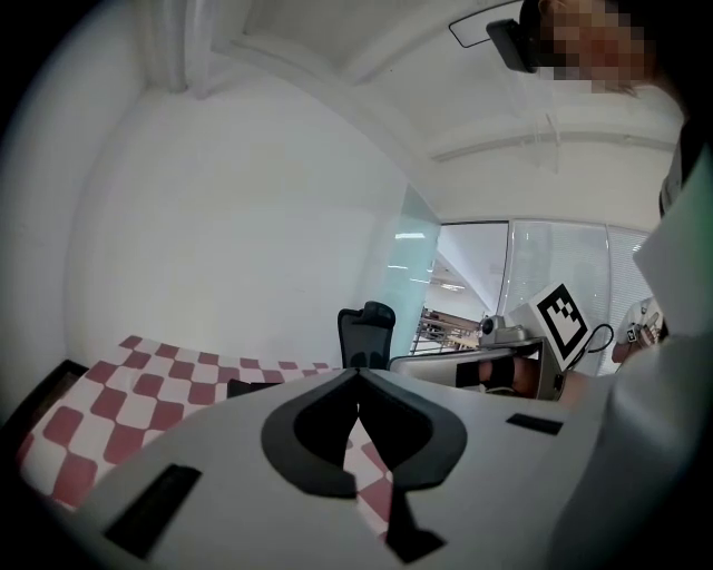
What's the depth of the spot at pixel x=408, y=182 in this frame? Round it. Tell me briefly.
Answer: The depth is 166 centimetres.
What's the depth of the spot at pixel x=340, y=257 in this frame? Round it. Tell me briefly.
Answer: The depth is 133 centimetres.
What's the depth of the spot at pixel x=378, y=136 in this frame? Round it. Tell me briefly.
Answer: The depth is 156 centimetres.
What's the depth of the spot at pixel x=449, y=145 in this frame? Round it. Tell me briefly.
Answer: The depth is 188 centimetres.
